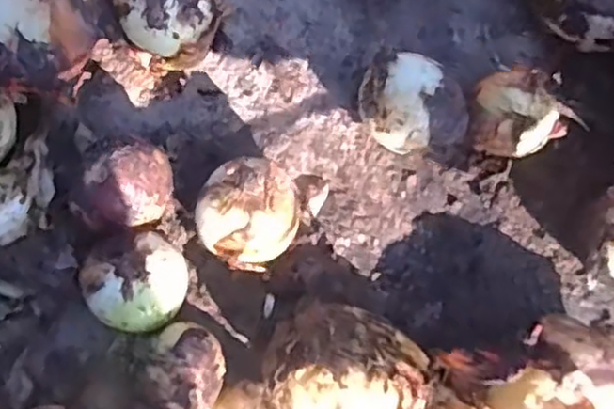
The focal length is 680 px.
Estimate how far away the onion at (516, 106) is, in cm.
41.8
